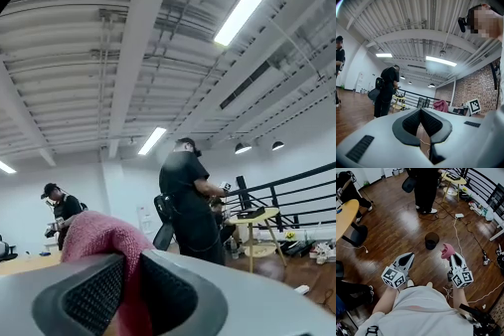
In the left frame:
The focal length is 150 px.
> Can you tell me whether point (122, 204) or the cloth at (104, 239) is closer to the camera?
The cloth at (104, 239)
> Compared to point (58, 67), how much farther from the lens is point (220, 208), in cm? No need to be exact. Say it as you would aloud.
One hundred twenty-one centimetres
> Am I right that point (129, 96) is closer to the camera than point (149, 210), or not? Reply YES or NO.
YES
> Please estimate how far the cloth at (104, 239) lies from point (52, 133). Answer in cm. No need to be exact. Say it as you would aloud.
Three hundred fifty-five centimetres
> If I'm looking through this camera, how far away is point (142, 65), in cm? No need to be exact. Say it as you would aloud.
One hundred ninety-eight centimetres
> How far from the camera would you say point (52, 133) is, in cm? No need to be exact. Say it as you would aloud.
Two hundred fifty-nine centimetres
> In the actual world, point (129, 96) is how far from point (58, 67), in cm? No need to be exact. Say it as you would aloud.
One hundred seven centimetres
